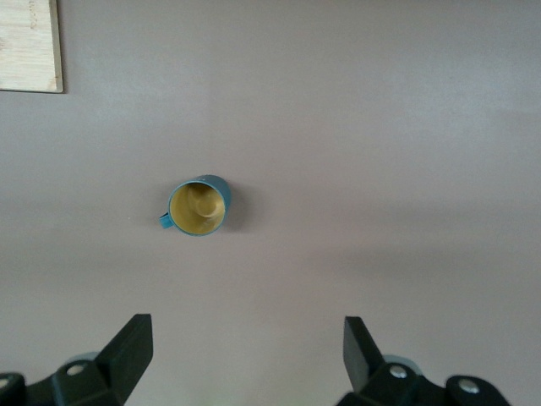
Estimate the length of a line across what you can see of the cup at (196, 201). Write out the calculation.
Real span ~ 9.3 cm
Edges: (188, 234), (204, 175)
Span in pixels = sqrt((204 - 188)**2 + (234 - 175)**2) = 61 px
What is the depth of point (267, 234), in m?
0.574
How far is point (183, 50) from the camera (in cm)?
51.3
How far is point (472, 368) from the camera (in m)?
0.627
